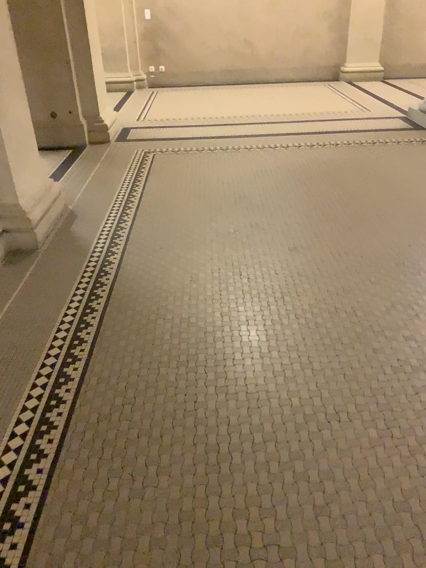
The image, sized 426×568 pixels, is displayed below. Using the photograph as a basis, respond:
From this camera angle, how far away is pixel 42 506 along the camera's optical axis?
1.42 metres

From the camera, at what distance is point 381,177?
385 centimetres

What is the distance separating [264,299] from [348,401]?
0.75m

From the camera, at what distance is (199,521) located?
53.3 inches

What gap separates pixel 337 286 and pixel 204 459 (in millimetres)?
1254

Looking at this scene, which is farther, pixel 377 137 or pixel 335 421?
pixel 377 137

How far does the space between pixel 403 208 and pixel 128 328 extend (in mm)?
2162

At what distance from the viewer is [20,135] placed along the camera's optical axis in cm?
283

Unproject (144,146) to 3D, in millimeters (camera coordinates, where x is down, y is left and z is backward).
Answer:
(-1383, 714, -4941)

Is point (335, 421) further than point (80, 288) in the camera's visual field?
No

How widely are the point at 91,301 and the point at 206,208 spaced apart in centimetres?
132

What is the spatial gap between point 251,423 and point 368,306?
941mm

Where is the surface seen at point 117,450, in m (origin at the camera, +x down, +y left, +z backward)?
(0.58, 0.32, -1.58)

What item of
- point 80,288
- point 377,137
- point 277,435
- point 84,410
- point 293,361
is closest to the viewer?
point 277,435

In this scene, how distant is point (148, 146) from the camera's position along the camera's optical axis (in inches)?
194

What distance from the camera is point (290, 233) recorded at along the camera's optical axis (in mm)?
3006

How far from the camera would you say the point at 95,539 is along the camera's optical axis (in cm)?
132

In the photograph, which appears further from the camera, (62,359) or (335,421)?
(62,359)

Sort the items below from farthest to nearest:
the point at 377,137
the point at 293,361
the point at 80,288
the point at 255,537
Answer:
the point at 377,137
the point at 80,288
the point at 293,361
the point at 255,537

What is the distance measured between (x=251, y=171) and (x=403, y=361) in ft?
8.47

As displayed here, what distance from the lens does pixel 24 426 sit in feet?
5.54

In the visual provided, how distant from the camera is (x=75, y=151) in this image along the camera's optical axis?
195 inches

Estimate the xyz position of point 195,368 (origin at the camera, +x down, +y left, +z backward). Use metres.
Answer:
(0.37, 0.07, -1.93)
